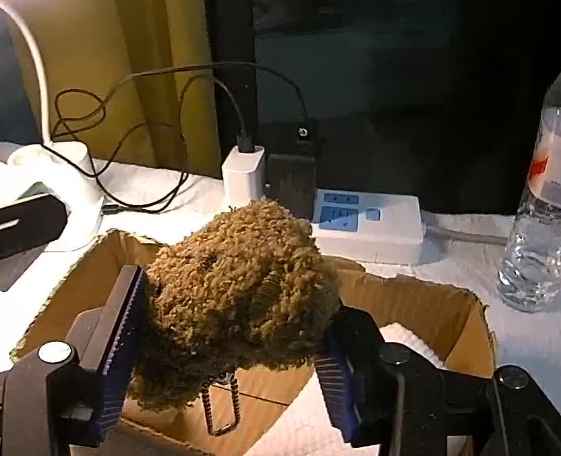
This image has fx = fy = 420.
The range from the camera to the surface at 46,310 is 9.1 in.
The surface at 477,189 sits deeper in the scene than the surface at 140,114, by 12.7 in.
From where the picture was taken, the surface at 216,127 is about 24.8 in away.
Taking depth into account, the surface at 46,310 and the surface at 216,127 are 17.9 in apart.
